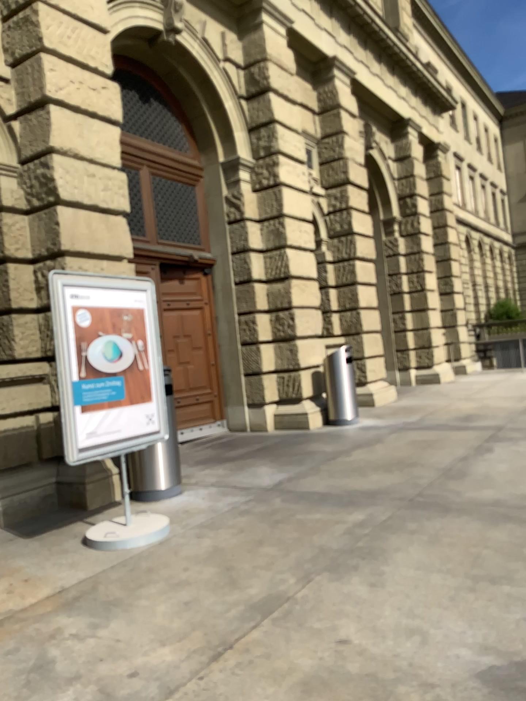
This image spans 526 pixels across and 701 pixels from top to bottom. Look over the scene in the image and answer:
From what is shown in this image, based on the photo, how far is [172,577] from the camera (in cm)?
356

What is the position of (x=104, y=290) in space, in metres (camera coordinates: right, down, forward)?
(-1.24, -0.42, 4.54)

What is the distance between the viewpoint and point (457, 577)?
3129 millimetres

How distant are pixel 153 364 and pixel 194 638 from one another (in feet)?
8.46

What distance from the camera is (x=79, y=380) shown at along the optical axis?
4.32 meters

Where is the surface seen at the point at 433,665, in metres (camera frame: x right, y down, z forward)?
(0.70, 1.33, 2.37)

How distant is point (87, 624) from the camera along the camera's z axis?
3.03 m

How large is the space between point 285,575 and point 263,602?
353 millimetres

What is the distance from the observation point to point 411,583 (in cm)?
312

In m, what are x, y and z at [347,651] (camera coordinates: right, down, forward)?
(0.38, 1.36, 2.53)

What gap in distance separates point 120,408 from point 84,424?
39cm

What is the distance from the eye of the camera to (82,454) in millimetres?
4285

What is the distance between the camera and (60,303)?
165 inches

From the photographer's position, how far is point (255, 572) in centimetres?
350

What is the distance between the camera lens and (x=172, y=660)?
260 cm
